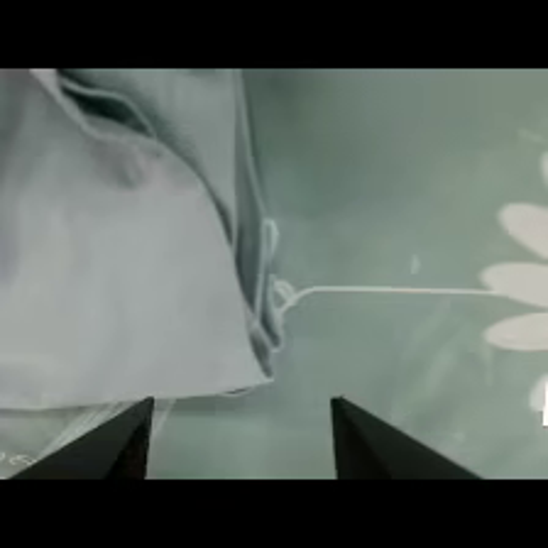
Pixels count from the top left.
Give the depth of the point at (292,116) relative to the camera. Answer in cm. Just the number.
18.5
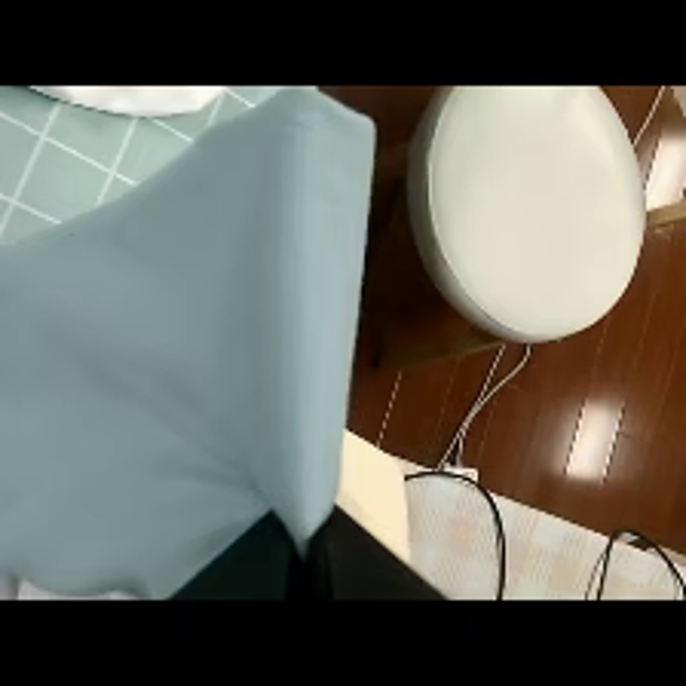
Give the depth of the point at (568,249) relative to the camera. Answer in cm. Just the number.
76.9
